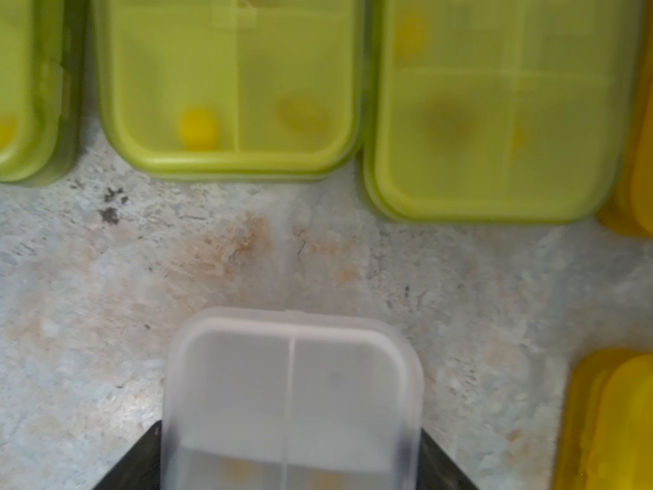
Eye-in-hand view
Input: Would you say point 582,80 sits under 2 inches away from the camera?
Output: No.
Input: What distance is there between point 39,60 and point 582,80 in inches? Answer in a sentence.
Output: I'd say 6 inches.
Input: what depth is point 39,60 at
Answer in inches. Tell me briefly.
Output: Estimated at 3 inches.
